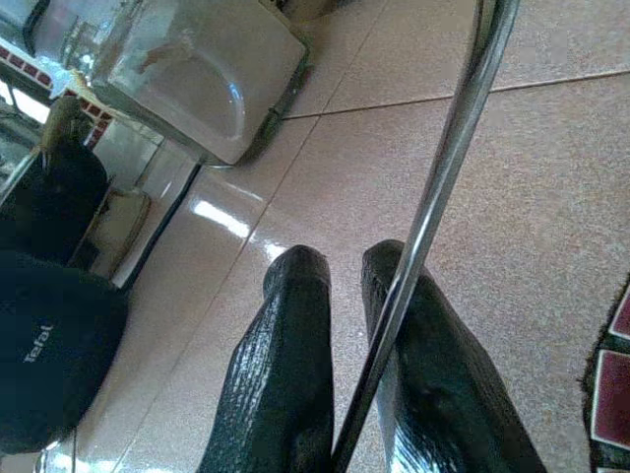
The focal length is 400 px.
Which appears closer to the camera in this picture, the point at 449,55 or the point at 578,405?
the point at 578,405

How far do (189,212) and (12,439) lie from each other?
22.3cm

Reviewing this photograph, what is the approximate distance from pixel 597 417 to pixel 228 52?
0.26m

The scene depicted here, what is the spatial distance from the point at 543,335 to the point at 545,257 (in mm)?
21

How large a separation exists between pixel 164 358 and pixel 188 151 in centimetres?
14.2

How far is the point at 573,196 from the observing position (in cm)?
10.6

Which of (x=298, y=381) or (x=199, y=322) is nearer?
(x=298, y=381)

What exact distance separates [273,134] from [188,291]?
0.404ft

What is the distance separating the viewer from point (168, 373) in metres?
0.23

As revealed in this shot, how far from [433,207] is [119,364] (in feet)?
1.05

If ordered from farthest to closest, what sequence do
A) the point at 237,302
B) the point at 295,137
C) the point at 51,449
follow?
1. the point at 51,449
2. the point at 295,137
3. the point at 237,302

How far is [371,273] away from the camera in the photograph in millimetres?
84

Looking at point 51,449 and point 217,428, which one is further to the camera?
point 51,449

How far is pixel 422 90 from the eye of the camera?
0.18 meters

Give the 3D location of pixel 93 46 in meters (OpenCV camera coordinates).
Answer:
(-0.129, -0.107, 0.228)

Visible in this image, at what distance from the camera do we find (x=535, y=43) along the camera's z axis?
0.14 meters

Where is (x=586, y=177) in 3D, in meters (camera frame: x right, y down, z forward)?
(0.074, -0.014, 0.106)

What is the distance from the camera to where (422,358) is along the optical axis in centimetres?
6.1

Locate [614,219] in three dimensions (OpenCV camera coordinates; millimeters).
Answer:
(74, -3, 96)

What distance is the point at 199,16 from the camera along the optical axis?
0.24 metres

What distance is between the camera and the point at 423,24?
0.20 meters

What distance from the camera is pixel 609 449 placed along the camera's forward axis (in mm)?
77

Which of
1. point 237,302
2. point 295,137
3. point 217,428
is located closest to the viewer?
point 217,428
